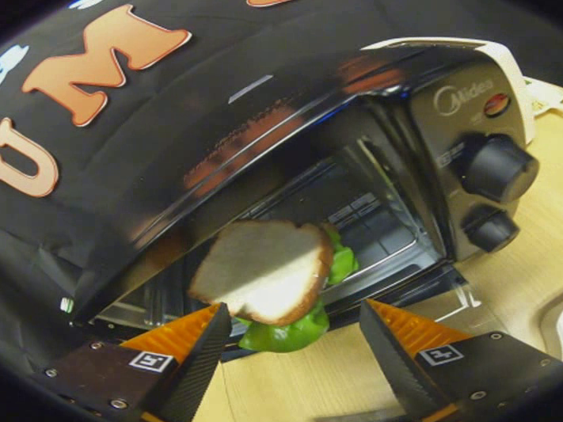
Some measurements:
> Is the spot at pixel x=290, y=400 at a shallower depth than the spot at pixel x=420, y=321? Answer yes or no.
No.
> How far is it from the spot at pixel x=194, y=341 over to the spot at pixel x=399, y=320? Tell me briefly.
~9.7 centimeters
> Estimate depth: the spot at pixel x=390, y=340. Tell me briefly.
Estimated at 9.0 centimeters.
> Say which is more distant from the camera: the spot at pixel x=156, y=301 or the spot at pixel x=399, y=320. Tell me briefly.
The spot at pixel x=156, y=301 is the farther one.
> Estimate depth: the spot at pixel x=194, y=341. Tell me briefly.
It's about 9.7 centimeters away.
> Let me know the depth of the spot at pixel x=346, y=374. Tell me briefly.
Depth: 18.7 centimeters.
